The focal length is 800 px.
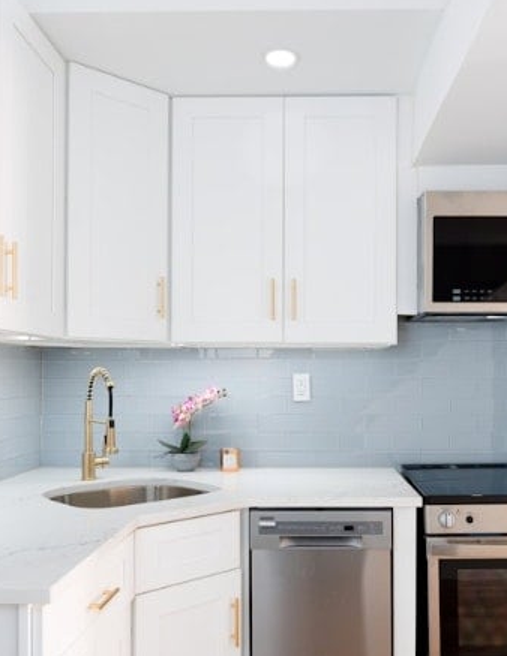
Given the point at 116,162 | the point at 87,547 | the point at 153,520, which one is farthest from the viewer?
the point at 116,162

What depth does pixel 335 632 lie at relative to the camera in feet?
8.17

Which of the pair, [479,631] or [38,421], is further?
[38,421]

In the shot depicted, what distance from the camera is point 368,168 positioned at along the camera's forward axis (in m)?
2.93

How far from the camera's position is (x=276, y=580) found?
251 cm

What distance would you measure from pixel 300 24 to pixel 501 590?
1.85m

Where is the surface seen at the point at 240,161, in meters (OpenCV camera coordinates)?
(-0.04, -0.61, 2.96)

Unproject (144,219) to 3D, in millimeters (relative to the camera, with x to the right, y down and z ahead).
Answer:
(-381, -382, 2892)

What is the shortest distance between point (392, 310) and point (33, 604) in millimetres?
1750

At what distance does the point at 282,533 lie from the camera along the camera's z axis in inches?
98.7

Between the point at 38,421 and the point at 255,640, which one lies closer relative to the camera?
the point at 255,640

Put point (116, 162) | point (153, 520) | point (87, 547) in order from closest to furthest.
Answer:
1. point (87, 547)
2. point (153, 520)
3. point (116, 162)

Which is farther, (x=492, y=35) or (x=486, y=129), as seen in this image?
(x=486, y=129)

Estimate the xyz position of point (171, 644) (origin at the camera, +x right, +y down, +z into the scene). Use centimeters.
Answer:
(-24, 94, 232)

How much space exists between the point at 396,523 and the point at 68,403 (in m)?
1.47

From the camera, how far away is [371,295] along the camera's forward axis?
9.49 feet

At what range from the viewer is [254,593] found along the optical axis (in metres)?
2.51

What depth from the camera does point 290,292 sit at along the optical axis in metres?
2.92

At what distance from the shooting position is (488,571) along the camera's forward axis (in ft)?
8.11

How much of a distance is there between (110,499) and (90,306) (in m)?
0.73

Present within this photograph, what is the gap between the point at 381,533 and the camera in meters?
2.48

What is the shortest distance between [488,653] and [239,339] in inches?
54.1

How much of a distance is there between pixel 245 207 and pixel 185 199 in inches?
8.6
